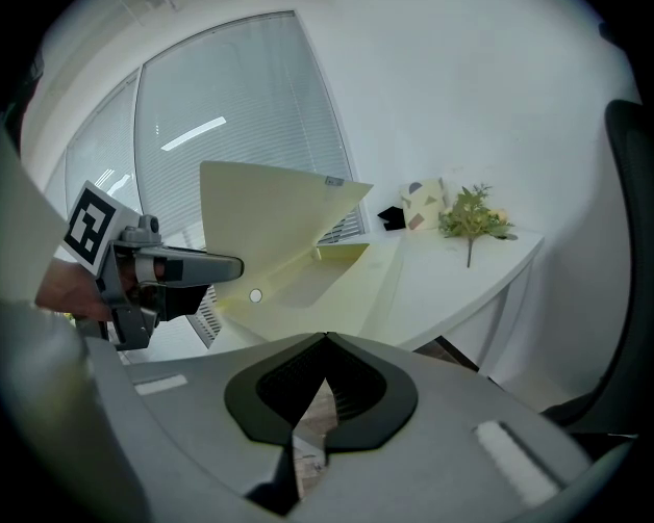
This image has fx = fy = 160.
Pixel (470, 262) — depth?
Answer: Close to 9.7 in.
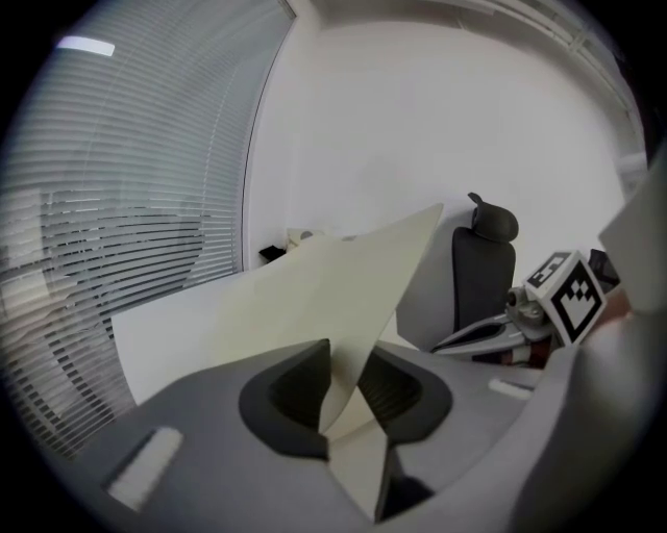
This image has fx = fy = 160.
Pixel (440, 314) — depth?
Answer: Close to 26.8 in.
